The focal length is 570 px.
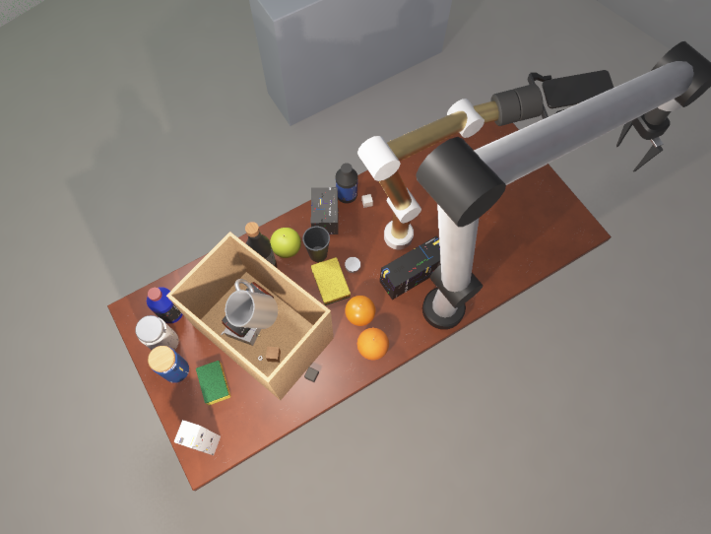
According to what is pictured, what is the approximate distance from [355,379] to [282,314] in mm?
250

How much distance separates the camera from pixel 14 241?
96.95 inches

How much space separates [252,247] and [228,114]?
5.250 ft

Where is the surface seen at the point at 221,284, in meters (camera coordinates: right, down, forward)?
(-0.335, 0.043, 1.404)

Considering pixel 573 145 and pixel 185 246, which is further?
pixel 185 246

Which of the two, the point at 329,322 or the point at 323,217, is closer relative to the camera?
the point at 329,322

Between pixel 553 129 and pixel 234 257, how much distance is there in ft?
2.694

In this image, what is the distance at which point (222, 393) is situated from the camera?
4.373ft

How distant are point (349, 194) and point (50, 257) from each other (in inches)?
62.80

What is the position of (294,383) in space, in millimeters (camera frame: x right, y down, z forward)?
(-148, 285, 1375)

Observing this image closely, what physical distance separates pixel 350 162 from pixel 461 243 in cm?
179.3

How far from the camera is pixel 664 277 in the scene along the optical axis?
2422mm

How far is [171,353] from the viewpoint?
1.273 m

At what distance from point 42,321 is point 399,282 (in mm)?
1699

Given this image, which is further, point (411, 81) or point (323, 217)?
point (411, 81)

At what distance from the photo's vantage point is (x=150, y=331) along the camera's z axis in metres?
1.291

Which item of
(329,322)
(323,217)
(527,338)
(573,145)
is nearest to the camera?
(573,145)

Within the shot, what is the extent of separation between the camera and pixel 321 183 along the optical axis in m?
2.587

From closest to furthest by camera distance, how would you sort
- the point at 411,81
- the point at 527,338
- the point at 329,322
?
the point at 329,322 → the point at 527,338 → the point at 411,81

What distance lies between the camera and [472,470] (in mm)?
2113

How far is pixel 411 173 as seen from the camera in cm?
160.9

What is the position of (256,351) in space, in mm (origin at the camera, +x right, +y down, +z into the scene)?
(-247, 210, 1403)

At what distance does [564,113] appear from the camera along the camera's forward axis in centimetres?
85.5
